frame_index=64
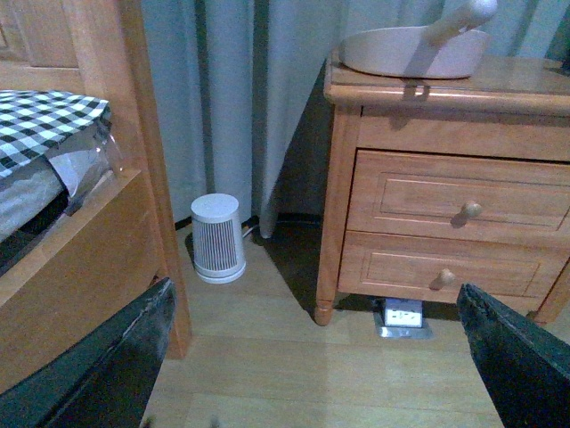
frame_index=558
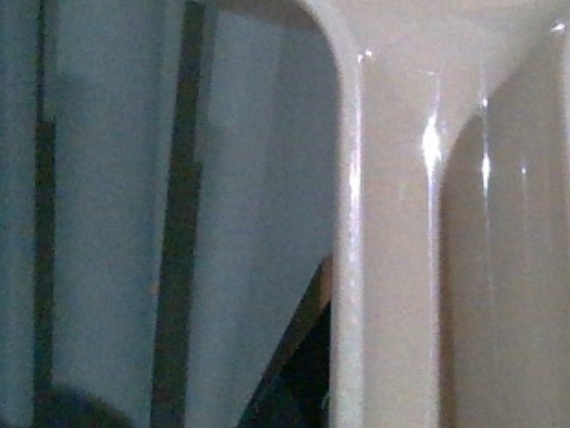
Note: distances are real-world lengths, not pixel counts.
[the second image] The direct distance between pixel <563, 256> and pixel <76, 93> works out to 66.0 cm.
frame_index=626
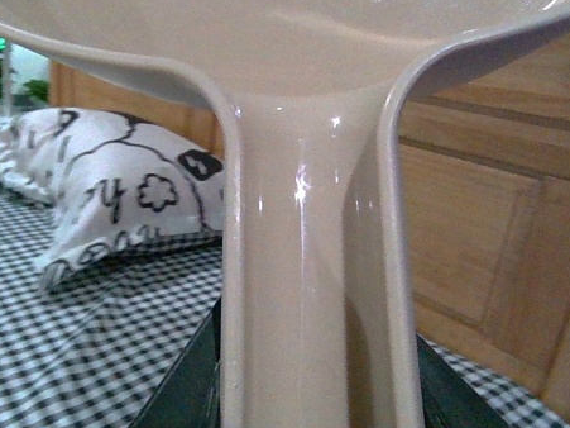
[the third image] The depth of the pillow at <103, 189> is 67.5 cm.
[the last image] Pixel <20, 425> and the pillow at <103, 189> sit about 32.2 cm from each other.
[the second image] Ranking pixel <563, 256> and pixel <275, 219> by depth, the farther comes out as pixel <275, 219>.
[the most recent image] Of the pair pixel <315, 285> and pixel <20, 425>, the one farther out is pixel <20, 425>.
